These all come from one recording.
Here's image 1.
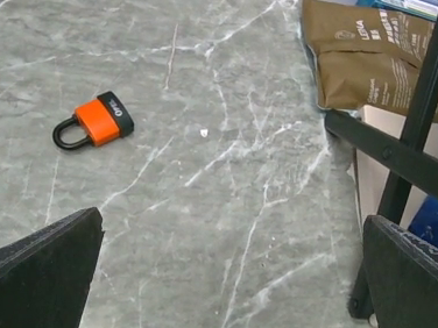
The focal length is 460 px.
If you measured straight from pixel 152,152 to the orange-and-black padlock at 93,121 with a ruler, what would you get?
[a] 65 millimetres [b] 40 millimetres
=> a
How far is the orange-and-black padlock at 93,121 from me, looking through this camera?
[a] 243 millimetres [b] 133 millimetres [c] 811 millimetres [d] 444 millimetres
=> d
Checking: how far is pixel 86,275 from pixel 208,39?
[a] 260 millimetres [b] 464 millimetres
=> b
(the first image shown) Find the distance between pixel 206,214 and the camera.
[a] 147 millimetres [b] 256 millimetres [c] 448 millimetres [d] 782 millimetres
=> c
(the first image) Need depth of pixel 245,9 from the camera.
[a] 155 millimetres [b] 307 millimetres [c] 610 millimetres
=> c
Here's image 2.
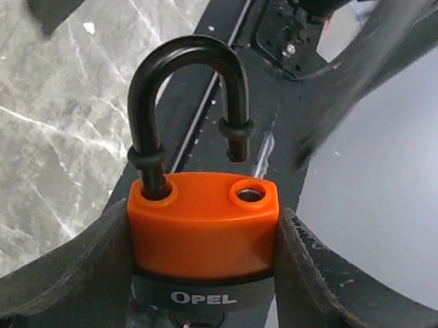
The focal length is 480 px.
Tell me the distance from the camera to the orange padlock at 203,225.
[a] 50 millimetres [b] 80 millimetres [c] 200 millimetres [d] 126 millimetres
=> d
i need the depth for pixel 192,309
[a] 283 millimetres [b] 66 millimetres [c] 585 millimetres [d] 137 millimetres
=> d
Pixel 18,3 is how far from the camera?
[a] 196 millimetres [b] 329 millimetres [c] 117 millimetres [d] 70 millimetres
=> b
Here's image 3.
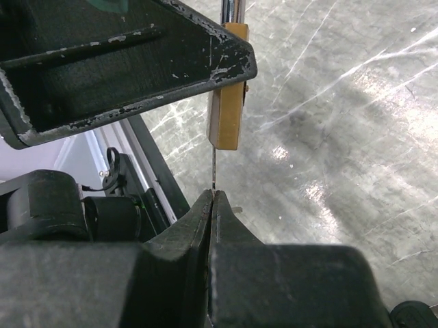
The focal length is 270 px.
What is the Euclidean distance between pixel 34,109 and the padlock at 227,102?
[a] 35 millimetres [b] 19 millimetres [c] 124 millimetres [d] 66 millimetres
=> d
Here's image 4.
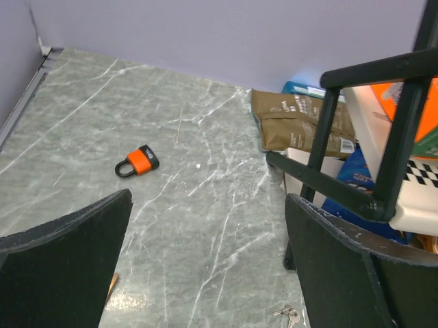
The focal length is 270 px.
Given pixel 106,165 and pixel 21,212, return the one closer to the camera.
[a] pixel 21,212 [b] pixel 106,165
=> a
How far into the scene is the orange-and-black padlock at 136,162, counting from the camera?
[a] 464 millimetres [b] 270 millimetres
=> a
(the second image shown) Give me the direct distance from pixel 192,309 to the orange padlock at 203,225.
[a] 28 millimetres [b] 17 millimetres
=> a
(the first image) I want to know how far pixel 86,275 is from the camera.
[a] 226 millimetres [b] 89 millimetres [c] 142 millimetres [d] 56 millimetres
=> c
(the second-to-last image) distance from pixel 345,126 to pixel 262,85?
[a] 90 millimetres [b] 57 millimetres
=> a
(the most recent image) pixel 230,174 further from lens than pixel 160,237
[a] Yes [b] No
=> a
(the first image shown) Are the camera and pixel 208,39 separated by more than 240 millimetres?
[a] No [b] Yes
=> b
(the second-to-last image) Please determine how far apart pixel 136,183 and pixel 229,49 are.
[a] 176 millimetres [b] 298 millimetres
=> b
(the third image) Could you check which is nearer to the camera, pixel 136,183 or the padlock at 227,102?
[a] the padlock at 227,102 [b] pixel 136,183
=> a
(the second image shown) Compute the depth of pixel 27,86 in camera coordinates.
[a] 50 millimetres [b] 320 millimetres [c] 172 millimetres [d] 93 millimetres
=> b
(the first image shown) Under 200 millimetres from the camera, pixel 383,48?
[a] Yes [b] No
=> b
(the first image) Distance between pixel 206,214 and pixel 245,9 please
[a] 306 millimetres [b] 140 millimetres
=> a
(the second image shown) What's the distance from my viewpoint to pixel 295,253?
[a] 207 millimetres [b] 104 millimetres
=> b
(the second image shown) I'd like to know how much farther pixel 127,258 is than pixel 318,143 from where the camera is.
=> 22 millimetres.
